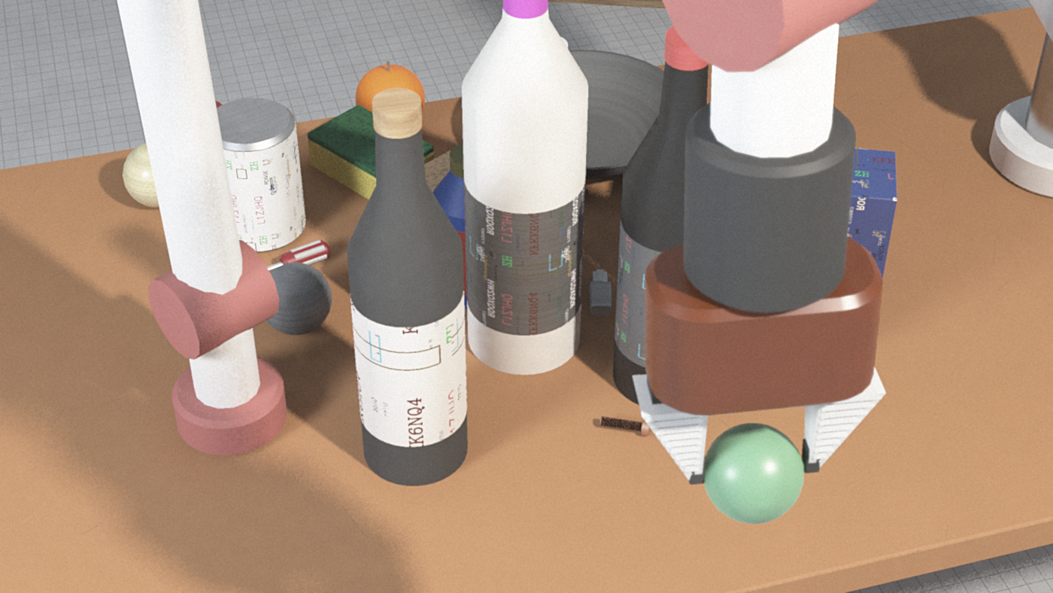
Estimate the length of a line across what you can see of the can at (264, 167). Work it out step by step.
Physical span ≈ 12.5 cm
Opposite edges: (253, 98), (278, 249)
Span in pixels = √((278 − 253)² + (249 − 98)²) = 153 px
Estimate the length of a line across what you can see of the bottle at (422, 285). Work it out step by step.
Physical span ≈ 7.4 cm
Opposite edges: (350, 289), (462, 284)
Span in pixels = √((462 − 350)² + (289 − 284)²) = 112 px
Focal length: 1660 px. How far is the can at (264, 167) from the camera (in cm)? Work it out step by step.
Distance = focal length × physical span / span in pixels = 1660 × 12.5 / 153 = 135.6 cm
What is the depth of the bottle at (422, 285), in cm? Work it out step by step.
Distance = focal length × physical span / span in pixels = 1660 × 7.4 / 112 = 109.7 cm
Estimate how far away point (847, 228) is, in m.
0.675
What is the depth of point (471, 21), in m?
2.836
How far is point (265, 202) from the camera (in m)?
1.347
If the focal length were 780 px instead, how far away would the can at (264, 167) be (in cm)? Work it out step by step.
Distance = focal length × physical span / span in pixels = 780 × 12.5 / 153 = 63.7 cm
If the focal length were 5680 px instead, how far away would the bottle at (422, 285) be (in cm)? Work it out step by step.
Distance = focal length × physical span / span in pixels = 5680 × 7.4 / 112 = 375.3 cm
